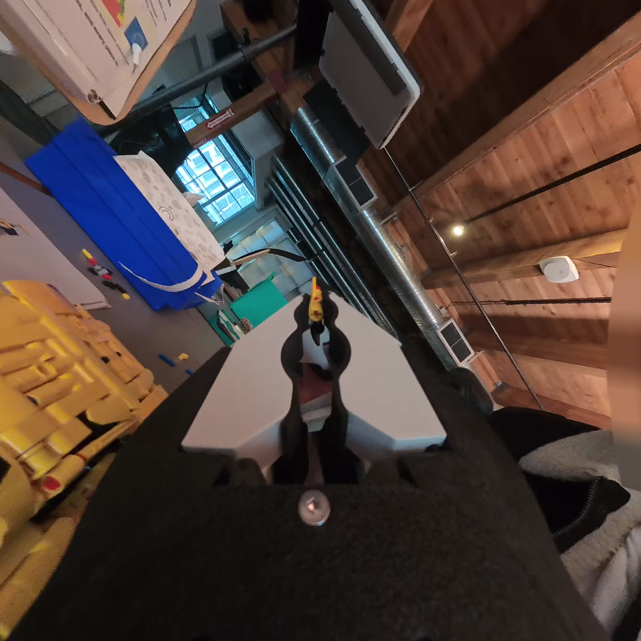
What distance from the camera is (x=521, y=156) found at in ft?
7.918

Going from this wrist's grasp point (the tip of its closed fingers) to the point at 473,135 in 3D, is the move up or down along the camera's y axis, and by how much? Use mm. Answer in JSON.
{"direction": "up", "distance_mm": 1802}

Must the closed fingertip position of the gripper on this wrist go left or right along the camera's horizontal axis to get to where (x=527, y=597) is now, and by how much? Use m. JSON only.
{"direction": "right", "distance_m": 0.031}

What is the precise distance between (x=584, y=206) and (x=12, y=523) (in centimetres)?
339.2

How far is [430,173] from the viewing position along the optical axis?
3.340m

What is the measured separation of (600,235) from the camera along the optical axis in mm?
2320

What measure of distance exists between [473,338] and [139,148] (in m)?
4.788

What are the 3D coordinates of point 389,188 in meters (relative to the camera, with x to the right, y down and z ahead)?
(1.044, -2.015, 4.094)

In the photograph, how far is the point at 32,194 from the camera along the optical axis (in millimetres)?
340

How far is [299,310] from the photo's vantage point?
11.7 cm

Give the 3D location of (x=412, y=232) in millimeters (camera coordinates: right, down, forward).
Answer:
(1482, -1412, 4334)

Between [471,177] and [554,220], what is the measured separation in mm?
924

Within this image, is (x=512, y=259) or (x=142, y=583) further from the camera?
(x=512, y=259)

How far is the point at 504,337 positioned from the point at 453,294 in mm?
985

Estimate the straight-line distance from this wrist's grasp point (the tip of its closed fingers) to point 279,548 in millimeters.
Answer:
120

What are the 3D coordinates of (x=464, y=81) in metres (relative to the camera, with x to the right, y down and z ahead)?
(1.287, -2.132, 2.397)

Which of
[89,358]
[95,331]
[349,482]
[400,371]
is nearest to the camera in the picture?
[400,371]

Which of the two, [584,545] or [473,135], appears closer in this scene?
[584,545]

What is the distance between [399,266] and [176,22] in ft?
12.347

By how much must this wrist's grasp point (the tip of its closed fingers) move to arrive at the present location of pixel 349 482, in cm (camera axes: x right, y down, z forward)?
(1.8, 11.7, 1.7)

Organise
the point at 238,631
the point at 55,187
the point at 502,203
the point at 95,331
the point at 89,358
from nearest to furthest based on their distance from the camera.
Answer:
the point at 238,631
the point at 89,358
the point at 95,331
the point at 55,187
the point at 502,203

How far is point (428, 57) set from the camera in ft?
8.244

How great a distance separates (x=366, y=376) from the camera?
0.274 ft

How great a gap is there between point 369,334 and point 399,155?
4.201 m

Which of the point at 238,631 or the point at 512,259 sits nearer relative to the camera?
the point at 238,631

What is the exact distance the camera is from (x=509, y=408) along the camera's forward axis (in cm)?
39.5

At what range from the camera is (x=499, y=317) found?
396.7 cm
